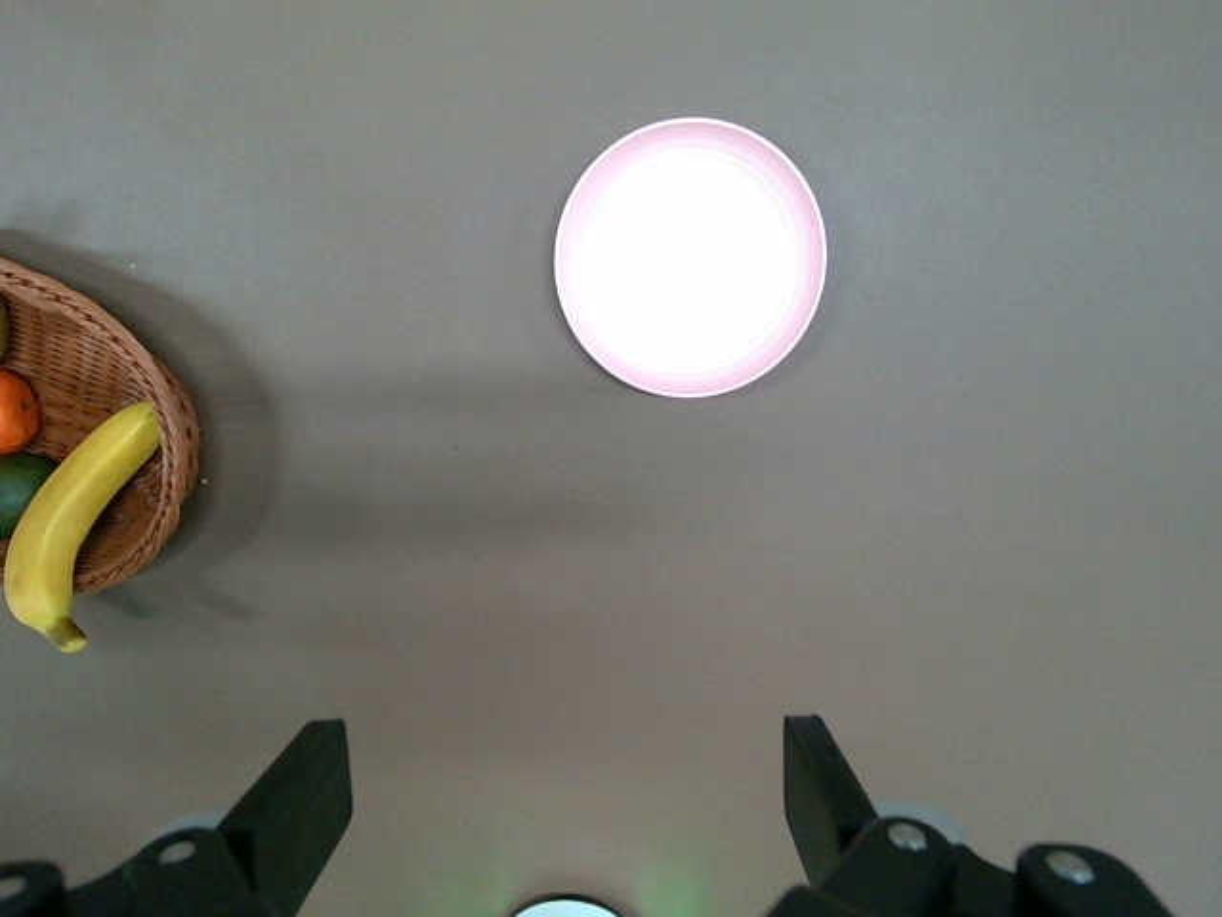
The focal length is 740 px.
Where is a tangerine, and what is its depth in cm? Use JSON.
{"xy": [20, 405], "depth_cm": 56.2}
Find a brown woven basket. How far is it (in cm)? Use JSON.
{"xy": [79, 358], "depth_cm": 58.3}
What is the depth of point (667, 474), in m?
0.596
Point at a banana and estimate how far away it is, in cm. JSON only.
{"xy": [65, 507], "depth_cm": 54.9}
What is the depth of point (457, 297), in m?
0.572
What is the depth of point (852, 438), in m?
0.581
